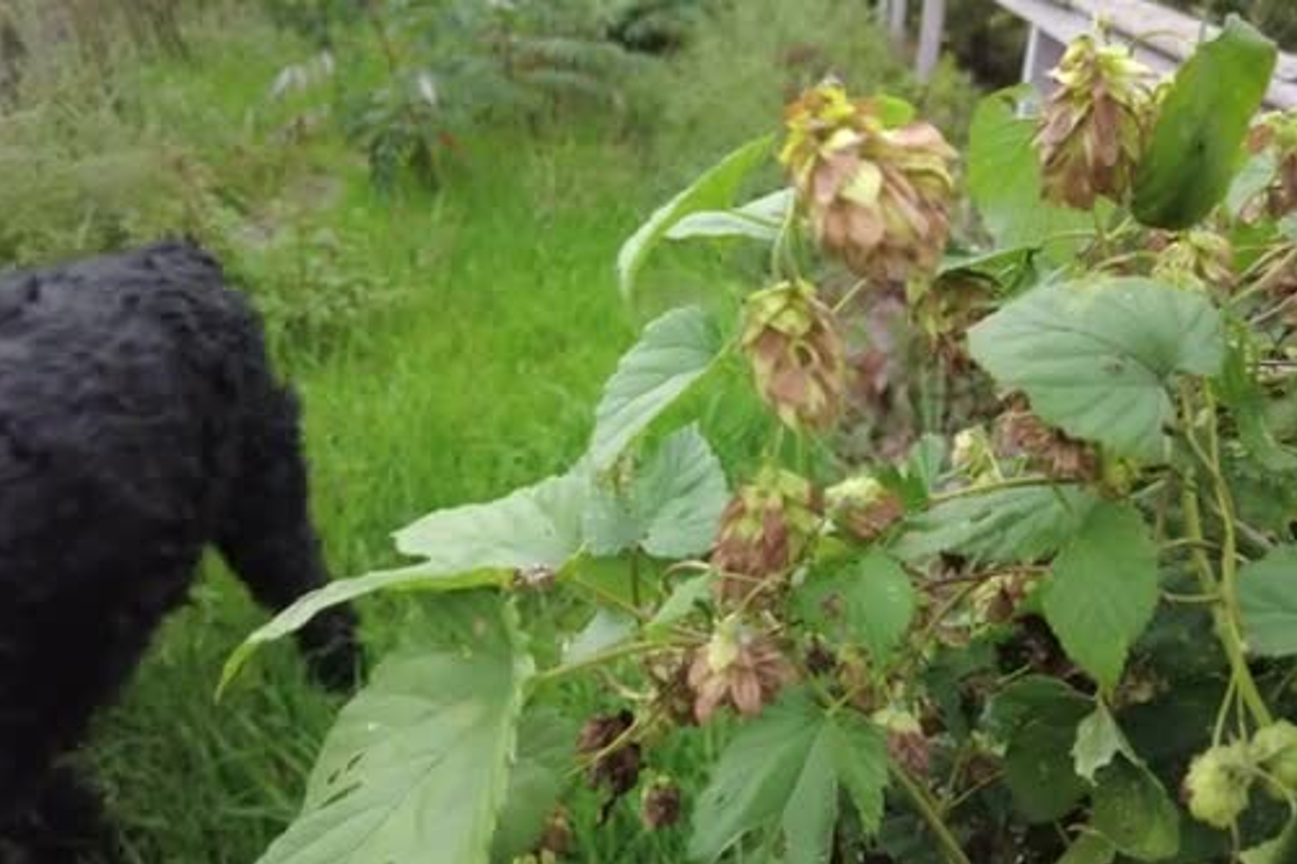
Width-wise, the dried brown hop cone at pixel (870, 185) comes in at 4.2 cm.
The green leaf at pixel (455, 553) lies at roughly 49.8 cm from the camera.
